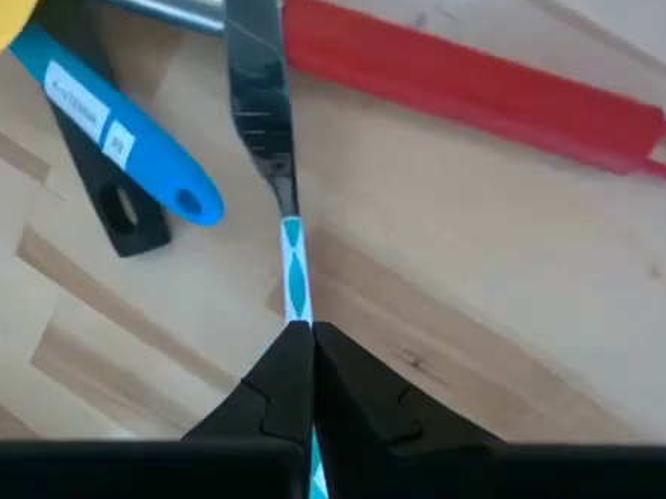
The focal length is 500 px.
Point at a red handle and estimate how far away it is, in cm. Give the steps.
Position in the image: (556, 114)
Edge pixels: (482, 127), (503, 59)
Span in pixels = sqrt((503 - 482)^2 + (127 - 59)^2) = 71 px
Real span: about 2.0 cm
Distance from the camera = focal length * real span / span in pixels = 500 * 2.0 / 71 = 14.1 cm
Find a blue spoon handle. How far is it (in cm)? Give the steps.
Position in the image: (132, 139)
Edge pixels: (100, 147), (137, 107)
Span in pixels = sqrt((137 - 100)^2 + (147 - 107)^2) = 54 px
Real span: about 1.6 cm
Distance from the camera = focal length * real span / span in pixels = 500 * 1.6 / 54 = 14.8 cm
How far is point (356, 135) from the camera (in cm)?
16.6
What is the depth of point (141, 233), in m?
0.18
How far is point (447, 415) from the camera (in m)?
0.07
